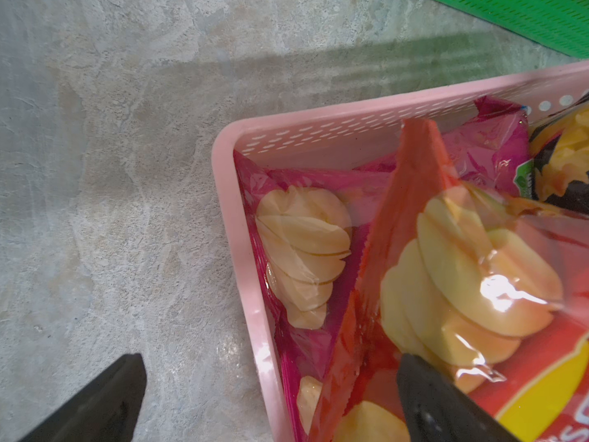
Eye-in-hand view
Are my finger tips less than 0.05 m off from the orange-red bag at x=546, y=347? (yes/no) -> No
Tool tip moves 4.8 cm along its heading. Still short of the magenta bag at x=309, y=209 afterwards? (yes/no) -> Yes
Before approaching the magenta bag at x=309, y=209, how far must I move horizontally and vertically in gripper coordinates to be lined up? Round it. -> Right 0.02 m and up 0.02 m
